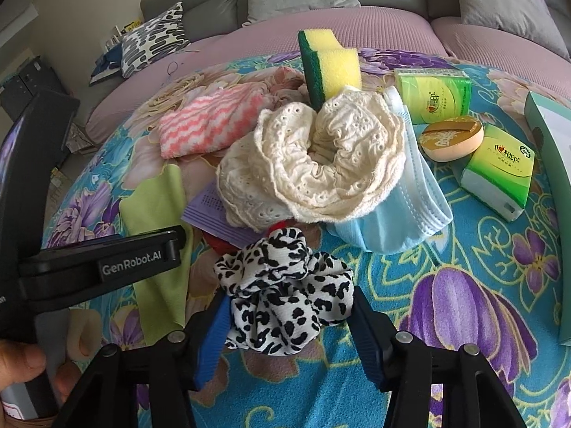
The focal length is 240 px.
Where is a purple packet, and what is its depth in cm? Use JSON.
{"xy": [205, 212], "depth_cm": 14.7}
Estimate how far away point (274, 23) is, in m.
0.504
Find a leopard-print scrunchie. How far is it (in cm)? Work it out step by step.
Pixel: (286, 290)
Edges: (231, 299), (352, 281)
Size in pixels = sqrt((352 - 231)**2 + (299 - 281)**2) = 122 px
Actual size ~ 5.3 cm
Distance from the camera = focal length * actual size / size in pixels = 240 * 5.3 / 122 = 10.4 cm
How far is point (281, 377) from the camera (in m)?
0.106
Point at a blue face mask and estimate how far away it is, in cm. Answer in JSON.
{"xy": [415, 210], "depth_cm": 9.6}
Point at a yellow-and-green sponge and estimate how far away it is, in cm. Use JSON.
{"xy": [332, 67], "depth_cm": 11.8}
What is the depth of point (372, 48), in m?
0.281
